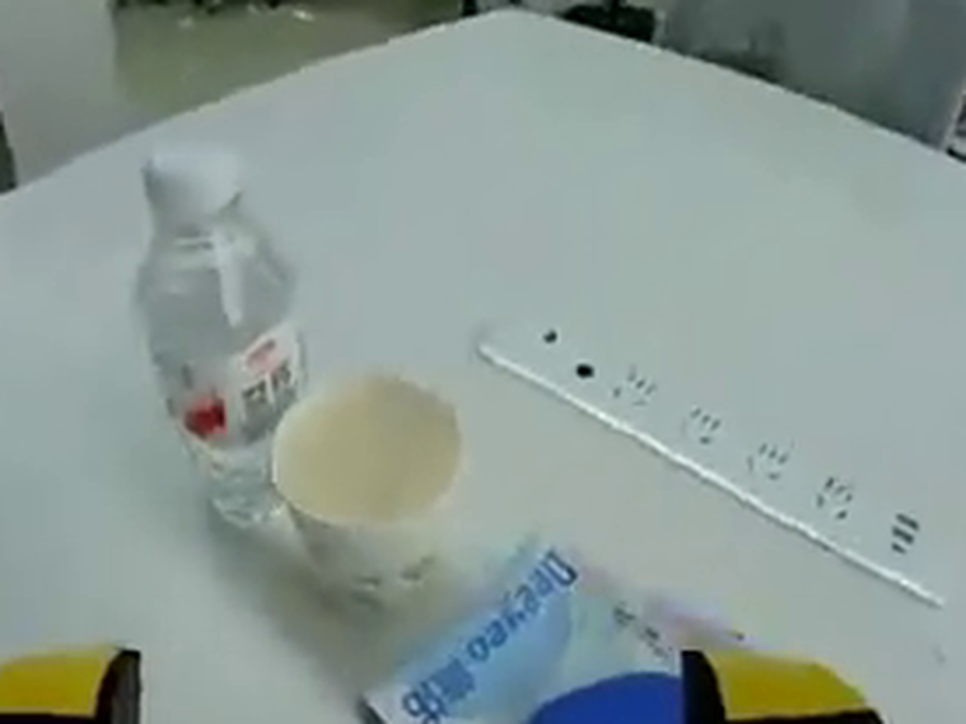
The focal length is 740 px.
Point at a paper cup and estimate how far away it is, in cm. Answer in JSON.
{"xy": [369, 452], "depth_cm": 27.4}
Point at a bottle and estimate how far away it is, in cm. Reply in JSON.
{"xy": [211, 278], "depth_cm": 26.4}
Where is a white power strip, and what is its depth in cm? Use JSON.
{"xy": [789, 480], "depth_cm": 34.7}
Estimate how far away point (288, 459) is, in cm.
27.1
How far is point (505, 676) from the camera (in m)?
0.267
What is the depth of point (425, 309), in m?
0.469
